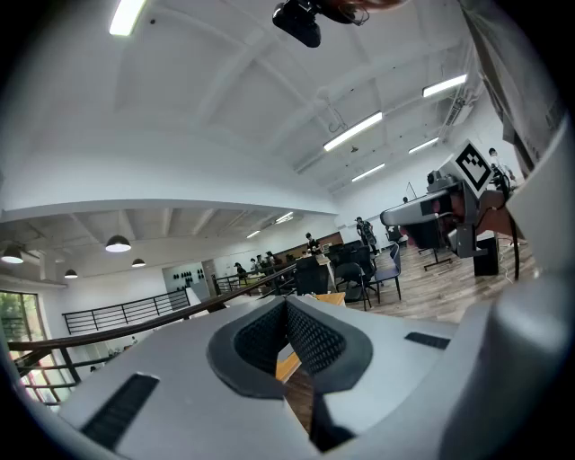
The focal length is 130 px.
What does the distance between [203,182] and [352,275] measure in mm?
2473

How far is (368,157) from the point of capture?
163.11 inches

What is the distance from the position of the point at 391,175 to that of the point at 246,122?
17.695 feet

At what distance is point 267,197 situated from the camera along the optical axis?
93.39 inches

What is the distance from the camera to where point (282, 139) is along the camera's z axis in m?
2.738

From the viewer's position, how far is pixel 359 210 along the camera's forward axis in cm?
522.5

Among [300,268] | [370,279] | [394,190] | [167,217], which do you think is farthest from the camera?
[394,190]

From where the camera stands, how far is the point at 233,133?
85.05 inches

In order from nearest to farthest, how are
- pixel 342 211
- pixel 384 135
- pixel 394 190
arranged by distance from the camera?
pixel 384 135, pixel 394 190, pixel 342 211

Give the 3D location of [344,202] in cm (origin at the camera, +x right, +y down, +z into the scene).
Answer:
(253.0, -116.9, 559.4)

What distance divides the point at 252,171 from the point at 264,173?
308 millimetres

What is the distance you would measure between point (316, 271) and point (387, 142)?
16.188ft

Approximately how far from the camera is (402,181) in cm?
408.9

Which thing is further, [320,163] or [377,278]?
[320,163]

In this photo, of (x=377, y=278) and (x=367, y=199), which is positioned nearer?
(x=377, y=278)

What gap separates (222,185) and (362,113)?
129.52 inches

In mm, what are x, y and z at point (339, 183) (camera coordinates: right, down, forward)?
(2249, -1958, 5427)

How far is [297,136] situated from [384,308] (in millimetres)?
3679

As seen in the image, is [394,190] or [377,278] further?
[394,190]

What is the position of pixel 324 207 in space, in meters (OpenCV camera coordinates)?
(1.337, -0.780, 4.618)

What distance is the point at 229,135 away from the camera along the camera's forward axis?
6.962 feet

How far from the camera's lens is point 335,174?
4794mm

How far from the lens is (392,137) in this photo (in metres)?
3.189
